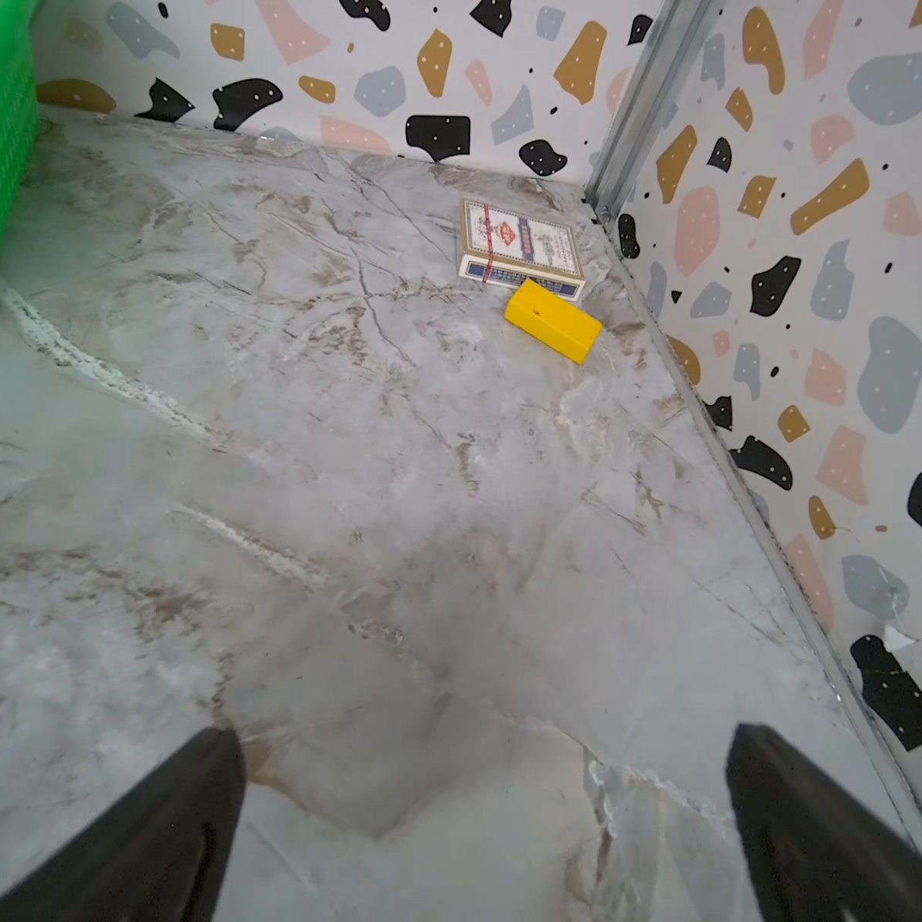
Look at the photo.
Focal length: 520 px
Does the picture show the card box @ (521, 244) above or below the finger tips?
In the picture, the card box @ (521, 244) is above the finger tips.
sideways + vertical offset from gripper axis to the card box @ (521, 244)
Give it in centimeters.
The gripper should go 1.9 centimeters to the right and 5.2 centimeters up.
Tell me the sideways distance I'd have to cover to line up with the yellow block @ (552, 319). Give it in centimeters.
Should be 3.7 centimeters to the right.
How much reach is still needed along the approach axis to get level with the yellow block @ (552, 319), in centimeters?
Approx. 27.1 centimeters.
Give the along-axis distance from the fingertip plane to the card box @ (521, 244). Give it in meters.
That'd be 0.318 meters.
